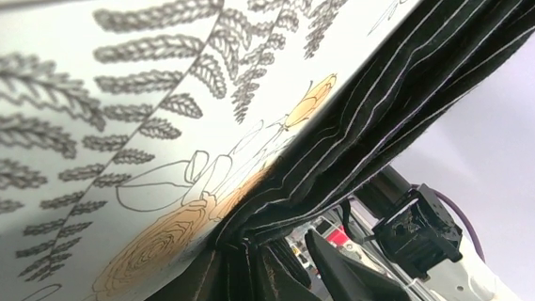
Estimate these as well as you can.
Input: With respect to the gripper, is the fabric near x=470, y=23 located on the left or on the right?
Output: Right for the fabric near x=470, y=23.
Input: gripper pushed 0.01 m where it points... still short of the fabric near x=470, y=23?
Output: yes
